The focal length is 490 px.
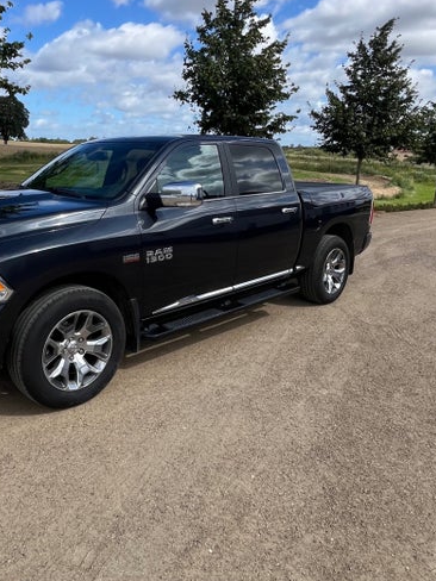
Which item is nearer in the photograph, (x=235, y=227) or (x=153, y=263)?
(x=153, y=263)

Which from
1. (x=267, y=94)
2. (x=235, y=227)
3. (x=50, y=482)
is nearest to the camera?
(x=50, y=482)

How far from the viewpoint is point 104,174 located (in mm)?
4005

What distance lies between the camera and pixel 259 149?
500 centimetres

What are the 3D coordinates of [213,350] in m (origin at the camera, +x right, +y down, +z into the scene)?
(-0.07, 0.52, 4.58)

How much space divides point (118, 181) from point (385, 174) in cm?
4567

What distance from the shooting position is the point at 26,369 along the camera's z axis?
3.04 metres

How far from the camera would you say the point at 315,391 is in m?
4.01

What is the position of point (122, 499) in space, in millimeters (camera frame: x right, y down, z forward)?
(-520, 1084, 2657)

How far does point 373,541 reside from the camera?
102 inches

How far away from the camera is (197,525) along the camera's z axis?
8.35 ft

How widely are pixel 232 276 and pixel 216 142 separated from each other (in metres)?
1.25

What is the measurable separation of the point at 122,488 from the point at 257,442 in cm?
94

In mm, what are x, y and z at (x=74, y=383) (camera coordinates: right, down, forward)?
(-1008, 635, 3389)

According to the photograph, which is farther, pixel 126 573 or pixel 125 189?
pixel 125 189

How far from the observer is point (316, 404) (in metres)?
3.82

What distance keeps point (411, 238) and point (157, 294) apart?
385 inches

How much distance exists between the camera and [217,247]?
4263 mm

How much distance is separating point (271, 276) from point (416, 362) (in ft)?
4.85

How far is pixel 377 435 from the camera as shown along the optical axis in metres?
3.49

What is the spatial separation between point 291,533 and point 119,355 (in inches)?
64.2

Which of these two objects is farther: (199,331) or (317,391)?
(199,331)

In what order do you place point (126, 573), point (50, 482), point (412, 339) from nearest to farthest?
point (126, 573), point (50, 482), point (412, 339)
